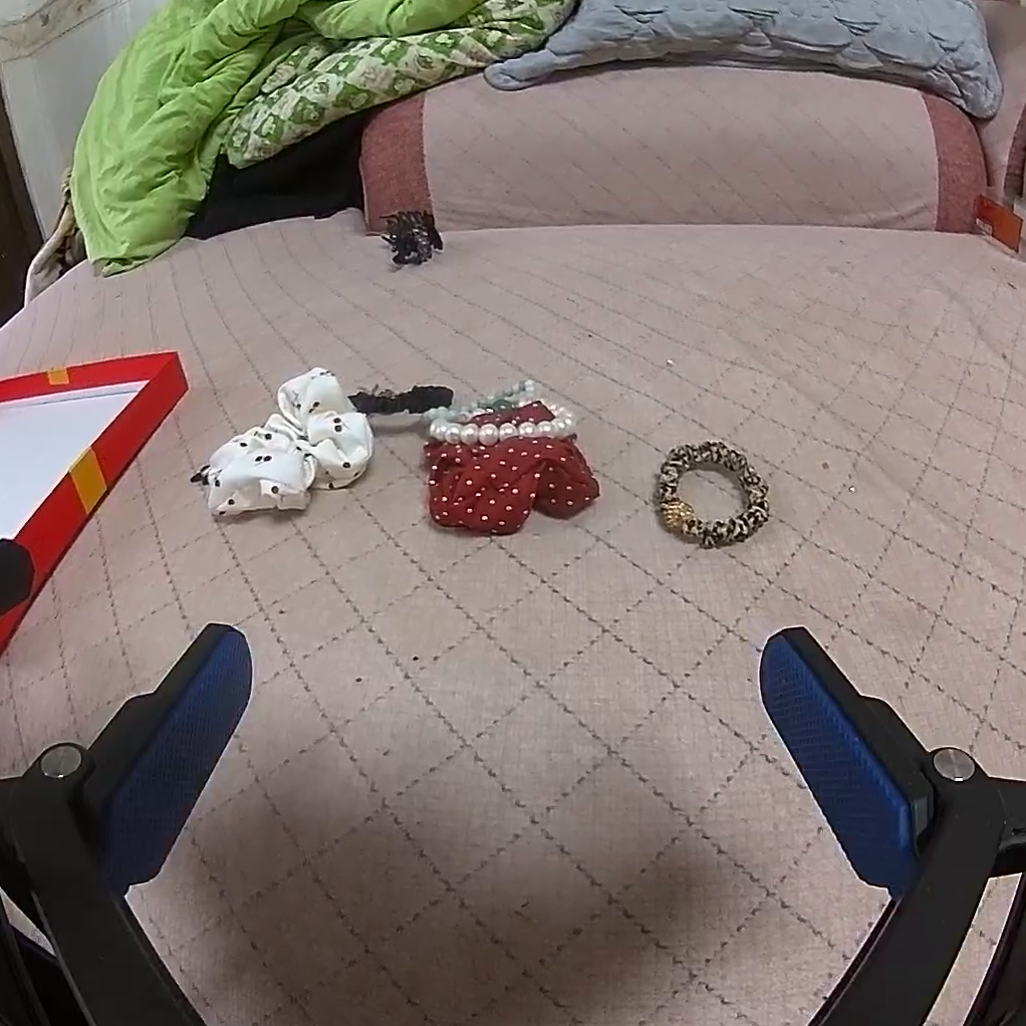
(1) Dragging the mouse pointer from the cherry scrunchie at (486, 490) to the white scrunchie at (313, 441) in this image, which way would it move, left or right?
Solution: Left
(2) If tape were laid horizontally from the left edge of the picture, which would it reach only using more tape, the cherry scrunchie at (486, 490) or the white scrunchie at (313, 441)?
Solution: The cherry scrunchie
